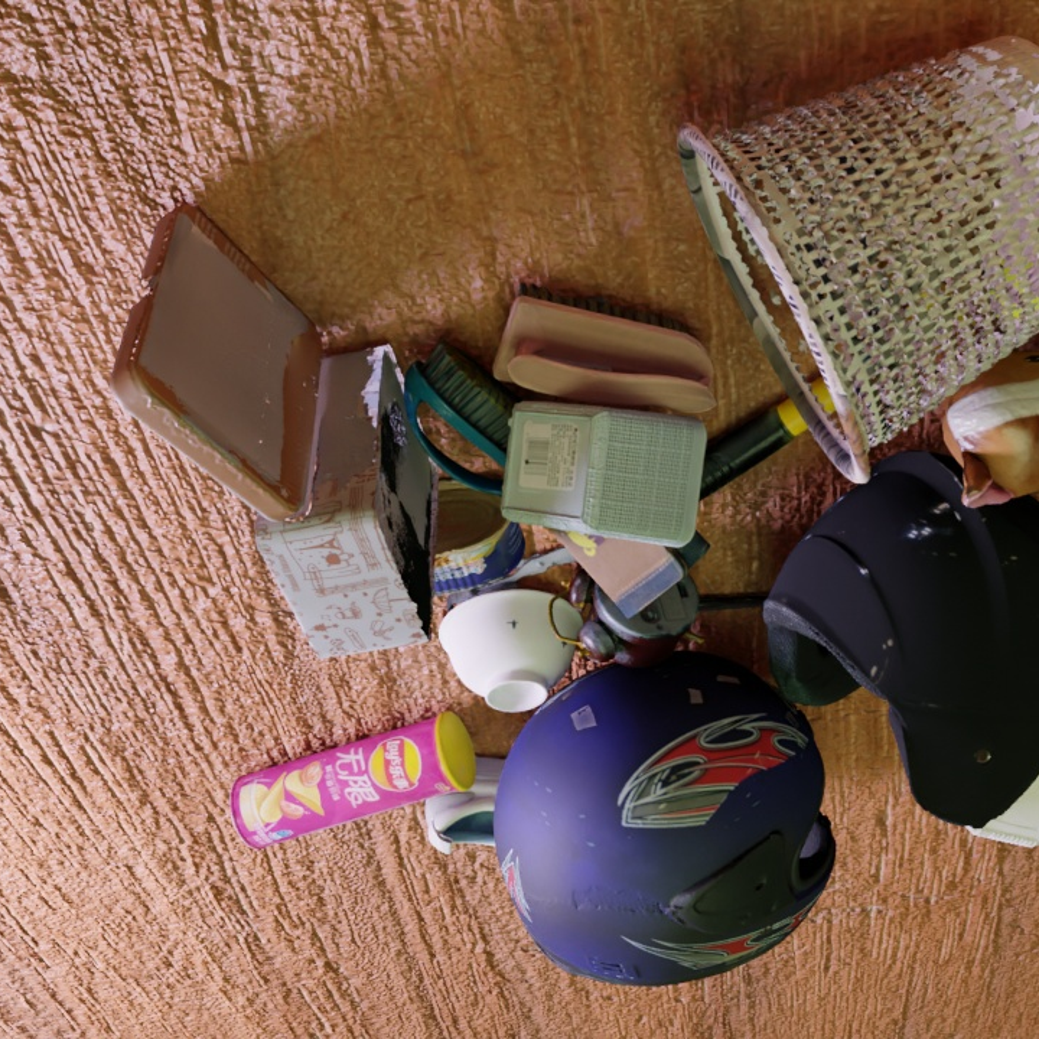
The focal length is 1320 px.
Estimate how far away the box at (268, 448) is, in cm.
82.5
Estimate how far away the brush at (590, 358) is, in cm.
87.0
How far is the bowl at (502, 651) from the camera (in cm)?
106.9
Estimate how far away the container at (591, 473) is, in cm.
87.1
